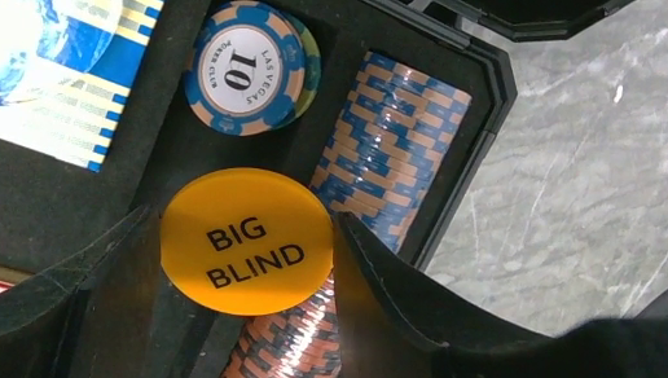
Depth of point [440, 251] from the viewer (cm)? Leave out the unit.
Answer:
28
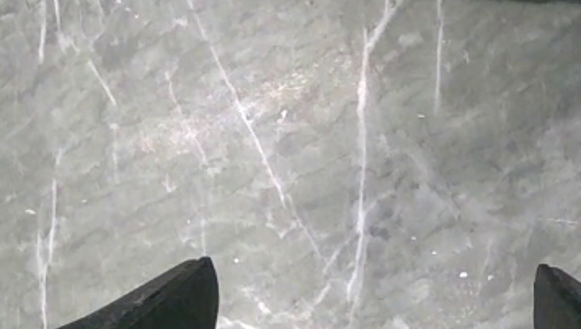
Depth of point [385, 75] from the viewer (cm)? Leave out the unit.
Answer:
28
